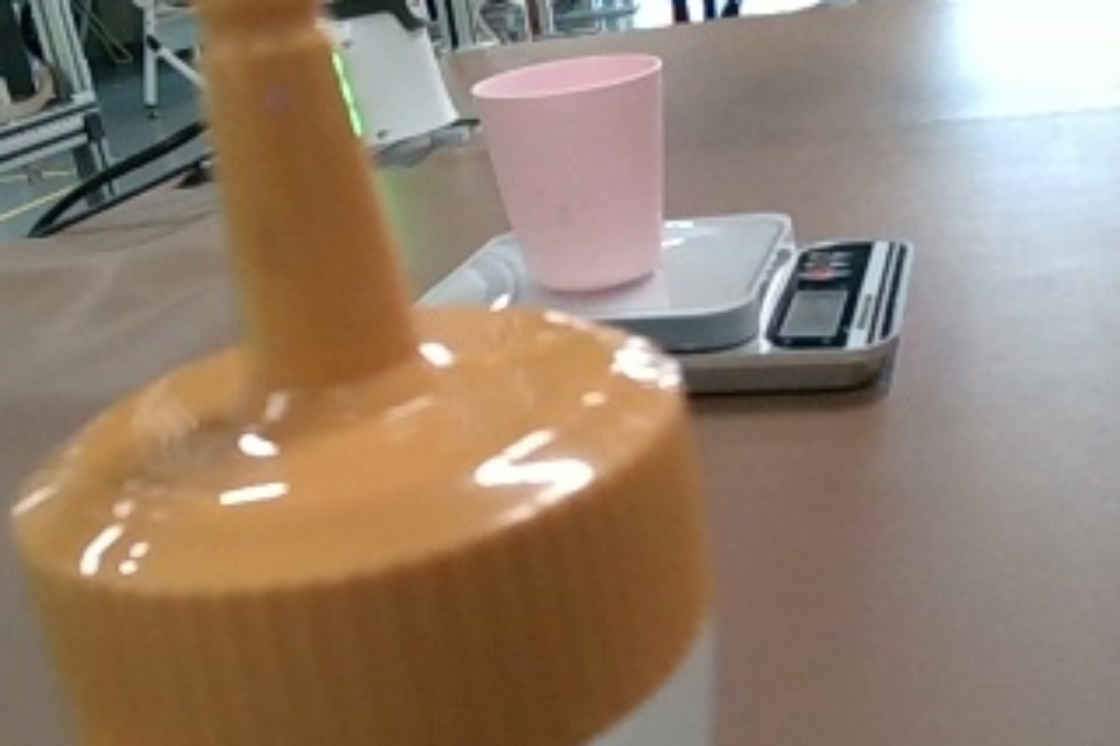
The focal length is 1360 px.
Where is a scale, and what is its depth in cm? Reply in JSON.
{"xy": [761, 309], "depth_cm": 53.1}
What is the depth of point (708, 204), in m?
0.821
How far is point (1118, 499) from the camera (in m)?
0.404
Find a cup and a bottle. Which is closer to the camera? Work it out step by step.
Cup: pixel (572, 131), depth ≈ 51.4 cm
Bottle: pixel (372, 572), depth ≈ 8.6 cm
Comparison: 8.6 < 51.4
Closer: bottle
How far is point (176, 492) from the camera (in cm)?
9.8
